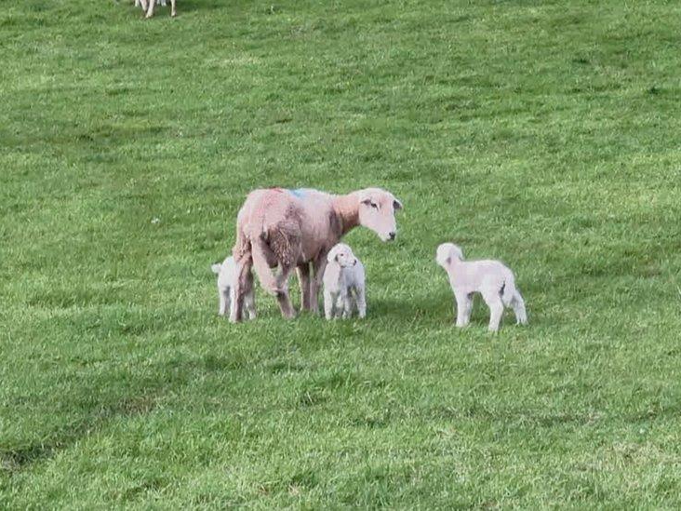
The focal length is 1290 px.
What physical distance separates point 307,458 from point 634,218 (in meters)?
9.00

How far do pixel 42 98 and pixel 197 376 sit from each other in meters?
16.4

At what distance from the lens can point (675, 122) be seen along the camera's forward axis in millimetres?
21314

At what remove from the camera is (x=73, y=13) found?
3227 cm

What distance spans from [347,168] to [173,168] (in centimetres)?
271

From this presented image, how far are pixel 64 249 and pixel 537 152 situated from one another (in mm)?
7967

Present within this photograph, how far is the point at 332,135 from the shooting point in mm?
21671

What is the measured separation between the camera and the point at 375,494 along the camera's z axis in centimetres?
735

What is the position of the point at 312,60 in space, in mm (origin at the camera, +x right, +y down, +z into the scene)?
(-600, -4109, 27263)

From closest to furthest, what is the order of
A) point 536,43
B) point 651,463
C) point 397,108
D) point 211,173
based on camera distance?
1. point 651,463
2. point 211,173
3. point 397,108
4. point 536,43

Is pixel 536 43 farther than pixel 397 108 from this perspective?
Yes

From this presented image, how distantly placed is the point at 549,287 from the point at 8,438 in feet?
20.7

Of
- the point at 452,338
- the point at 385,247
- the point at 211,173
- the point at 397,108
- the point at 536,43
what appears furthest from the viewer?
the point at 536,43

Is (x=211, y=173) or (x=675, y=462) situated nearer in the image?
(x=675, y=462)

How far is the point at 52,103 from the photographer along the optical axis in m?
24.6

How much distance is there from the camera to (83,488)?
7.64 meters

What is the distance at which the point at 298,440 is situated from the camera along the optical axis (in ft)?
27.1

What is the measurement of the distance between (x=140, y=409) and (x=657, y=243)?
7543 mm

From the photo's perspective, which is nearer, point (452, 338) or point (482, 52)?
point (452, 338)

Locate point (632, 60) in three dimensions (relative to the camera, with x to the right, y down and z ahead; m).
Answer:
(5.91, -3.96, 26.16)

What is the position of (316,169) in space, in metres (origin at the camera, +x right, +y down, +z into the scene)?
(-0.36, -1.29, 19.37)

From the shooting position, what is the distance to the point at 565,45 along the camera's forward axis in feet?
90.3

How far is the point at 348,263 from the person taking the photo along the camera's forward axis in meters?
11.0
